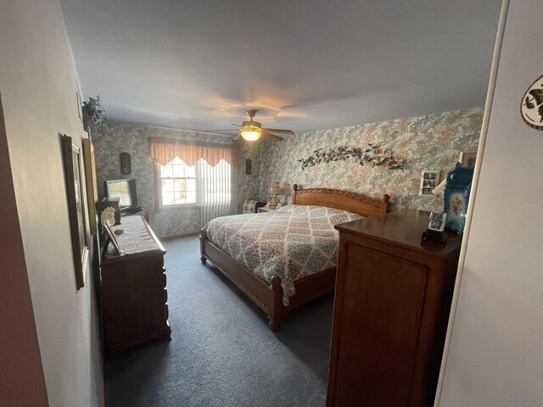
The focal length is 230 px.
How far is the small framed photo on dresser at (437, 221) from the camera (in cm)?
93.8
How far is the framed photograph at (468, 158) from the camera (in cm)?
242.2
